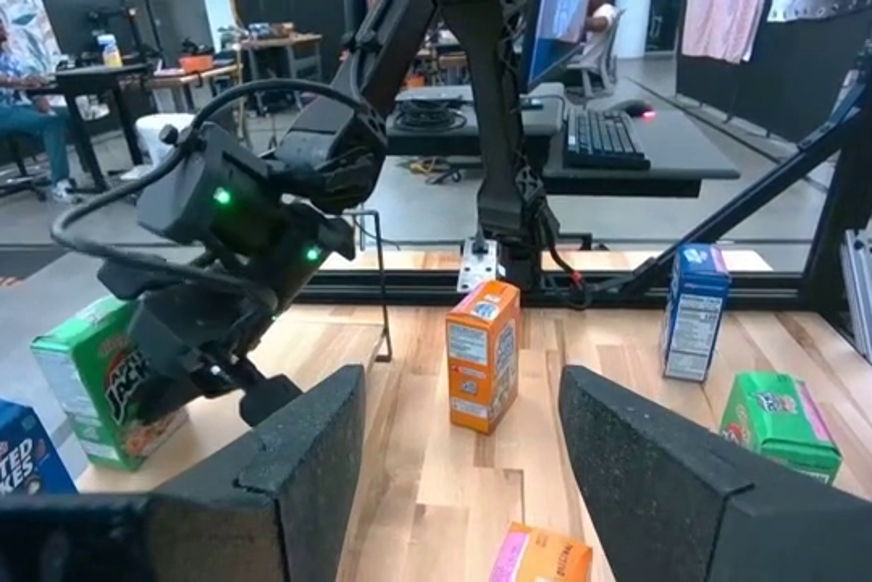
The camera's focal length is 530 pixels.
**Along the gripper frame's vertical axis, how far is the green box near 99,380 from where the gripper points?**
down: 135 mm

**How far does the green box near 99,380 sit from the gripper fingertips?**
around 370 mm

